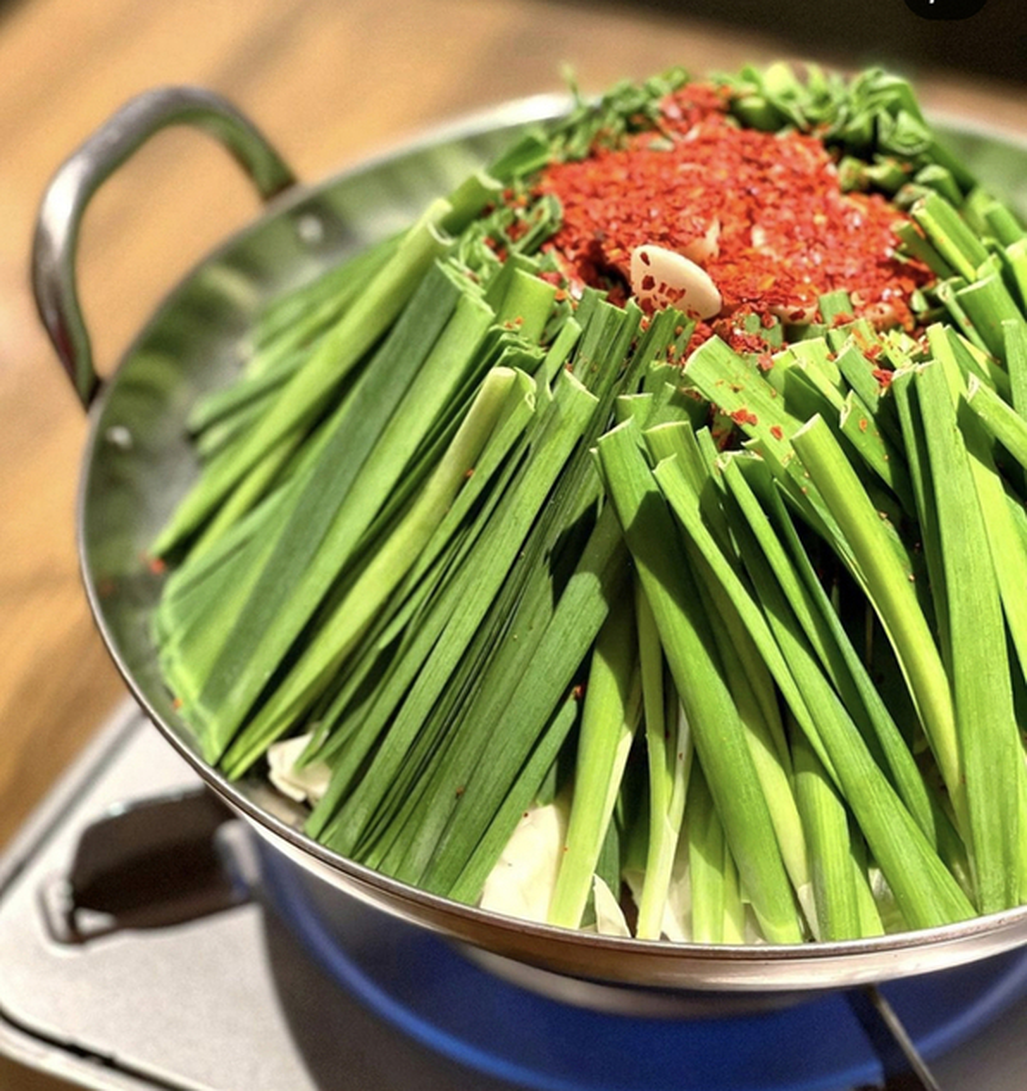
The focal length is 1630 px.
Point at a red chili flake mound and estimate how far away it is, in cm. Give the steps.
Location: (733, 219)
Edge pixels: (543, 174), (929, 274)
Apparent span = √((929 - 543)² + (274 - 174)²) = 399 px
Actual span ≈ 9.2 cm
Depth = focal length · actual span / apparent span = 1630 · 9.2 / 399 = 37.6 cm
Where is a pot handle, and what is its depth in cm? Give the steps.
Location: (95, 173)
Edge pixels: (40, 317), (212, 93)
Apparent span = √((212 - 40)² + (317 - 93)²) = 282 px
Actual span ≈ 6.8 cm
Depth = focal length · actual span / apparent span = 1630 · 6.8 / 282 = 39.3 cm
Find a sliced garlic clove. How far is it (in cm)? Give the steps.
Location: (672, 281)
Edge pixels: (631, 261), (721, 305)
Apparent span = √((721 - 631)² + (305 - 261)²) = 100 px
Actual span ≈ 2.1 cm
Depth = focal length · actual span / apparent span = 1630 · 2.1 / 100 = 34.2 cm
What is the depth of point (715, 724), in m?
0.324
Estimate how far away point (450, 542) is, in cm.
35.5
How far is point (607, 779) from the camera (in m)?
0.335
